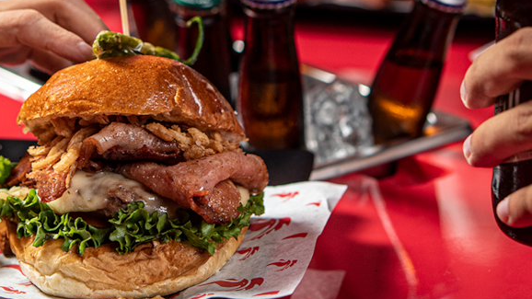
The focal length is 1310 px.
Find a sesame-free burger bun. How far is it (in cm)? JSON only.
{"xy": [119, 268], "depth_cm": 58.6}
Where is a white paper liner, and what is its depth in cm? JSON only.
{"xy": [236, 280], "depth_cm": 60.0}
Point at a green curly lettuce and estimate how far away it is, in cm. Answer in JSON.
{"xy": [120, 223], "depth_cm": 59.2}
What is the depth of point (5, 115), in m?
0.851
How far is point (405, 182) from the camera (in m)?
0.739
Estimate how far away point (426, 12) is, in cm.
72.3
